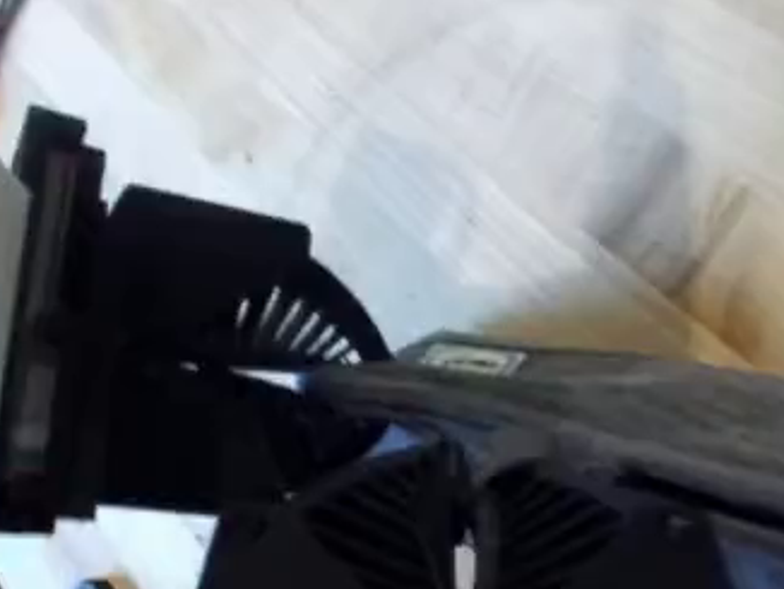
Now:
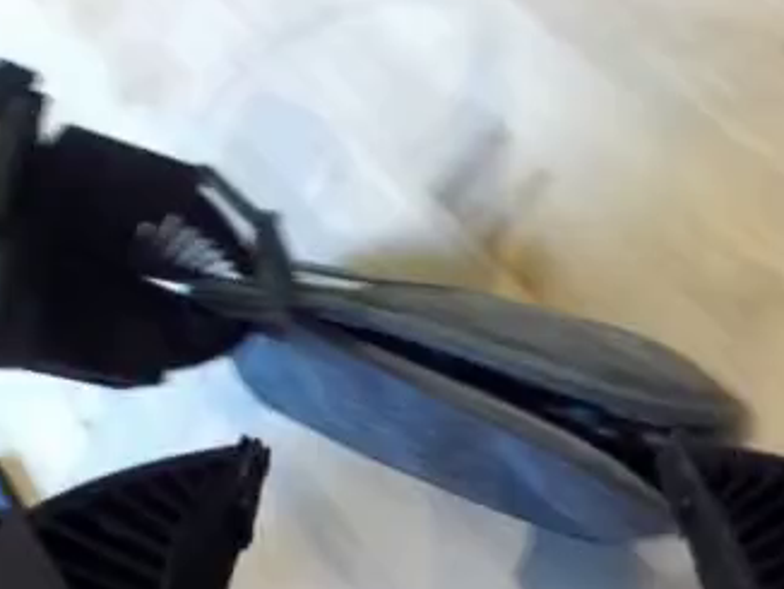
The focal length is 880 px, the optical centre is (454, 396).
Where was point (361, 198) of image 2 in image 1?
[501, 246]
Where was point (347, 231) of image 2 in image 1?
[488, 288]
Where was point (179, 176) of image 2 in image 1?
[278, 241]
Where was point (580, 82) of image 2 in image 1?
[782, 69]
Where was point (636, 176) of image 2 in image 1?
out of view
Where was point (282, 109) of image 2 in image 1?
[395, 148]
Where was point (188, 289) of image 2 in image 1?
[300, 381]
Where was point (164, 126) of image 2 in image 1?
[261, 182]
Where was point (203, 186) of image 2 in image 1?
[312, 251]
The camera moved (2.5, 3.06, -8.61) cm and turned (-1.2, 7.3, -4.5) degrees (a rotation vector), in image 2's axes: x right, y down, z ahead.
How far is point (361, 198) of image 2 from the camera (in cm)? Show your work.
In image 1: (501, 246)
Lens distortion: small
Without the rotation = (501, 246) rotated by (1.2, -7.3, 4.5) degrees = (401, 227)
Parallax in x = 401 - 361 = 40 px
Pixels from centre = 401 - 454 = -53 px
Depth = (focal length × move right - pixels from centre × move ahead) / parallax = (880 × 2.5 - (-53) × (-8.61)) / 40 = (2200 - 456.33) / 40 = 1743.67 / 40 = 43.6 cm
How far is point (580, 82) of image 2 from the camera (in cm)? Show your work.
In image 1: (782, 69)
Lens distortion: small
Without the rotation = (782, 69) rotated by (1.2, -7.3, 4.5) degrees = (686, 83)
Parallax in x = 686 - 580 = 106 px
Pixels from centre = 686 - 454 = 232 px
Depth = (focal length × move right - pixels from centre × move ahead) / parallax = (880 × 2.5 - 232 × (-8.61)) / 106 = (2200 - (-1997.52)) / 106 = 4197.52 / 106 = 39.6 cm
